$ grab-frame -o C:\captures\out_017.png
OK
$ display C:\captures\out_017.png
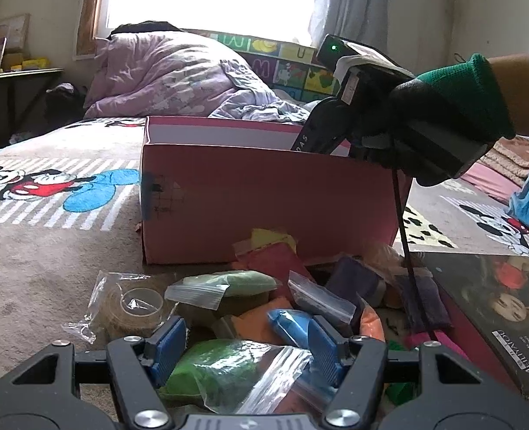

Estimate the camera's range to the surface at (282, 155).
approx. 10.7 inches
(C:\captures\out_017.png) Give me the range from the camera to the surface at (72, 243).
approx. 11.2 inches
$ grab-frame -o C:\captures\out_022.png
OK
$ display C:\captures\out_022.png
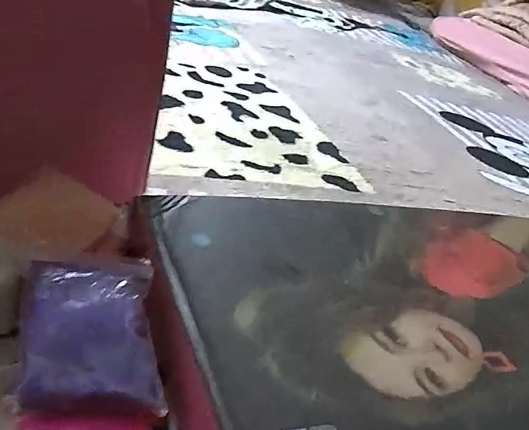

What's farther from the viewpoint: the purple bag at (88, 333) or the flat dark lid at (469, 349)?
the flat dark lid
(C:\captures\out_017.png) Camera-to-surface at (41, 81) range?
approx. 55.6 inches
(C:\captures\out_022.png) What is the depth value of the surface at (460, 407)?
approx. 7.2 inches
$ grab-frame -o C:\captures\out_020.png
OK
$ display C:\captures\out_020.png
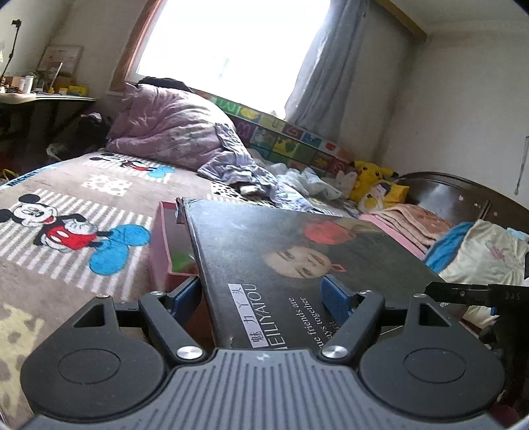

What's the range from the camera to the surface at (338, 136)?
approx. 74.3 inches
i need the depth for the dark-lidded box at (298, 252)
approx. 6.7 inches
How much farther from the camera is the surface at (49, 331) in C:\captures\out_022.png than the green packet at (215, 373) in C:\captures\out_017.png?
1.3 inches
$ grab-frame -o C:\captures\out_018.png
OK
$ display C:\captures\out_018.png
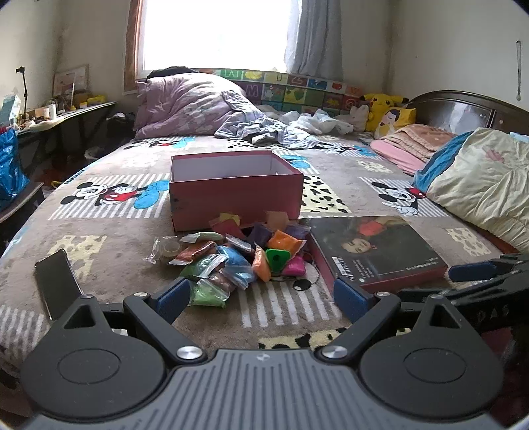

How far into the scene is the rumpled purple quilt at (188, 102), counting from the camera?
approx. 50.0 inches
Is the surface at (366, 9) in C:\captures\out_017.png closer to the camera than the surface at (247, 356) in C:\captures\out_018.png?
no
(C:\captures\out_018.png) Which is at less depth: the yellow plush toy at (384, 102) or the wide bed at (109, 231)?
the wide bed
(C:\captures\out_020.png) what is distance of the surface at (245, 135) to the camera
approx. 67.1 inches
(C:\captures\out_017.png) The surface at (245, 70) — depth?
approx. 51.8 inches
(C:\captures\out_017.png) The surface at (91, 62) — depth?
approx. 58.2 inches
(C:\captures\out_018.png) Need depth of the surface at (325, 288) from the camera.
approx. 15.3 inches
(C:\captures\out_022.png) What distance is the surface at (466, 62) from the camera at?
approx. 42.3 inches
